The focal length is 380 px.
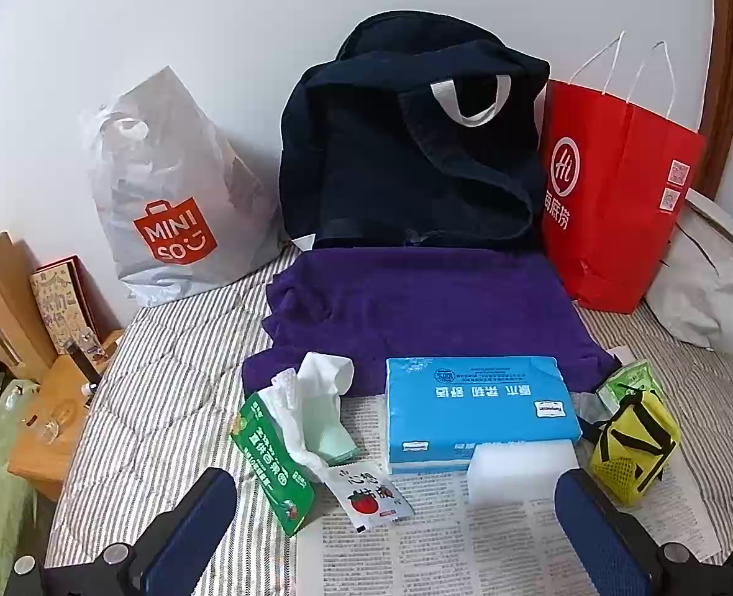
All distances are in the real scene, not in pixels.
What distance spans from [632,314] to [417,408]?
383mm

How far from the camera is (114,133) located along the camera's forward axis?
0.31 meters

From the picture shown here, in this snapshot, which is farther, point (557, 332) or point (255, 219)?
point (255, 219)

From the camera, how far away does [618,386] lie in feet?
1.01

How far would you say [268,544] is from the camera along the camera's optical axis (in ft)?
0.80

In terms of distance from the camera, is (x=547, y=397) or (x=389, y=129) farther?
(x=389, y=129)

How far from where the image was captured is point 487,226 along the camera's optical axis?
50.5 centimetres

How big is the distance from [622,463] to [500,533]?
0.402ft

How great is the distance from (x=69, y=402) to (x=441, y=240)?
757mm

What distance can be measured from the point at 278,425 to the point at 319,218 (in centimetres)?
31.7

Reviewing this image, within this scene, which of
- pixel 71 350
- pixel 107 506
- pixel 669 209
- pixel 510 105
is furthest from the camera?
pixel 71 350

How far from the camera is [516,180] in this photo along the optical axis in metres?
0.49

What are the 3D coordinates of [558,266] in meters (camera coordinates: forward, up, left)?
(0.479, 0.052, -0.262)

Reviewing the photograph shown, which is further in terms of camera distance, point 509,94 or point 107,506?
point 509,94

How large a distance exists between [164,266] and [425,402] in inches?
15.26

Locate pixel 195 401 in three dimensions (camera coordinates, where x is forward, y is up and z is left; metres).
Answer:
(0.367, -0.103, 0.184)

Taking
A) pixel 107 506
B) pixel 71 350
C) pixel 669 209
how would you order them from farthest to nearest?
1. pixel 71 350
2. pixel 669 209
3. pixel 107 506

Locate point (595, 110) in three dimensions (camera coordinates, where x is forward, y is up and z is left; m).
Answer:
(0.358, 0.239, -0.262)

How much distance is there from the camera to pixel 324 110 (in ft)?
1.58

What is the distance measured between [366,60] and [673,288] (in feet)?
1.62

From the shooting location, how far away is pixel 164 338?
44.9 cm

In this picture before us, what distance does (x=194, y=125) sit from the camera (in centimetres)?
36.7

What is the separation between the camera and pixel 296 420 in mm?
280
